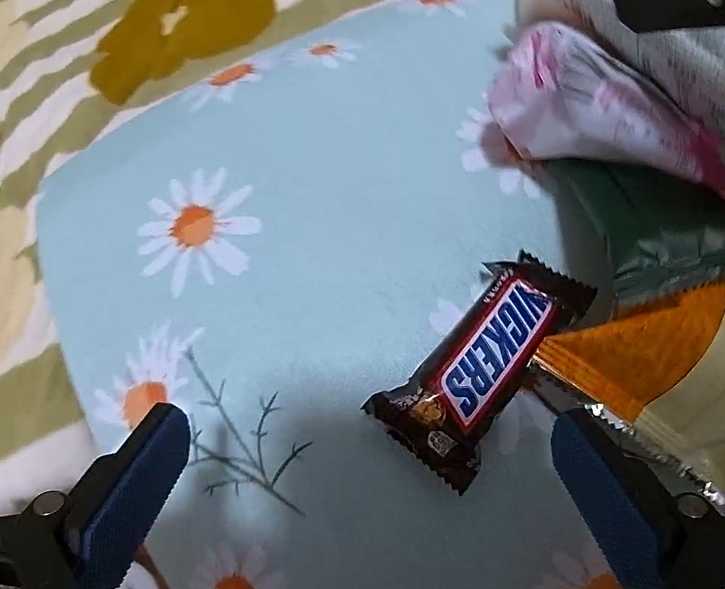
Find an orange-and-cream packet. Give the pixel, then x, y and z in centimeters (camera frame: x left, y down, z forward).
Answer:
(666, 378), at (-8.8, 2.5, 10.9)

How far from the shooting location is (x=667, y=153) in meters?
0.11

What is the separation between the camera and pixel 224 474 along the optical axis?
0.14 metres

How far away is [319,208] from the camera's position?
175 mm

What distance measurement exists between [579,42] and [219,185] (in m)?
0.15

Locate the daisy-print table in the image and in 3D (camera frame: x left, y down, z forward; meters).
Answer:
(314, 246), at (0.018, -0.018, 0.169)

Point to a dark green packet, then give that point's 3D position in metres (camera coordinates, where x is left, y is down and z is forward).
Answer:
[659,239], at (-0.086, -0.016, 0.110)

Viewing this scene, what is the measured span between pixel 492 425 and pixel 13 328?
0.40 meters

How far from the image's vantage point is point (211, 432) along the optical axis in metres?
0.15

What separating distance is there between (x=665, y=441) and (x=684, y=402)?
0.02 metres

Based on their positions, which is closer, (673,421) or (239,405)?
(673,421)

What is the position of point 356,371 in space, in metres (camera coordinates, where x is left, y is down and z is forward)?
(0.002, 0.026, 0.153)

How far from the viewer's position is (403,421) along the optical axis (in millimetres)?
132

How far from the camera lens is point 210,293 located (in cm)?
16.4

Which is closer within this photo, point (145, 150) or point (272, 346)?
point (272, 346)

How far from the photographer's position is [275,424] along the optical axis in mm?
148

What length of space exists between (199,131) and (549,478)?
20.5 centimetres

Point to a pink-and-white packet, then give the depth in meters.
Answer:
[593, 114], 0.126 meters

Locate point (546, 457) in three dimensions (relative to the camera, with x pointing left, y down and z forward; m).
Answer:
(-0.064, 0.057, 0.141)

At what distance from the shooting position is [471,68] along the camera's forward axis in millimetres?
201
